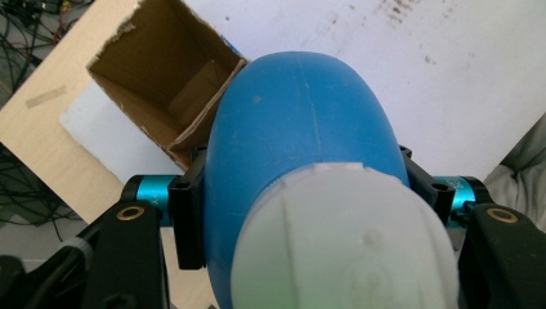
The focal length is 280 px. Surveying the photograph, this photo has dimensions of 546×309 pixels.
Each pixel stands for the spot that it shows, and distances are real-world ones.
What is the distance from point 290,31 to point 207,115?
0.22 metres

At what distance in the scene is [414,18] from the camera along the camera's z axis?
38.2cm

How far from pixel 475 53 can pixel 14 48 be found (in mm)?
1553

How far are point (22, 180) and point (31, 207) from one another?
0.12m

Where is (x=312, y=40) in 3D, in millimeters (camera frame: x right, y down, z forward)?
(54, -158, 387)

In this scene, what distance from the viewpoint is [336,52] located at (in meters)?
0.39

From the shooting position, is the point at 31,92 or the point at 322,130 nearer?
the point at 322,130

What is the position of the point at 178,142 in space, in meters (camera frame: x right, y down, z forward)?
(-0.076, -0.010, 0.224)

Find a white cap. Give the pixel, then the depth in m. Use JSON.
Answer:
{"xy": [344, 245], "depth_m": 0.059}

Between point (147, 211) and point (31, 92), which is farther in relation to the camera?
point (31, 92)

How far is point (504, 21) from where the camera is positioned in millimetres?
377

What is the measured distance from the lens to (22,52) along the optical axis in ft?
3.71

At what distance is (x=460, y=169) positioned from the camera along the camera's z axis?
1.228ft

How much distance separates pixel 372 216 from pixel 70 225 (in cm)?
139.5

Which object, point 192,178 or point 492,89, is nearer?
point 192,178

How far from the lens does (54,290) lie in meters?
0.07

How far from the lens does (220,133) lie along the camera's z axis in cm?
9.9

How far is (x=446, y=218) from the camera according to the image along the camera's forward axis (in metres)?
0.09
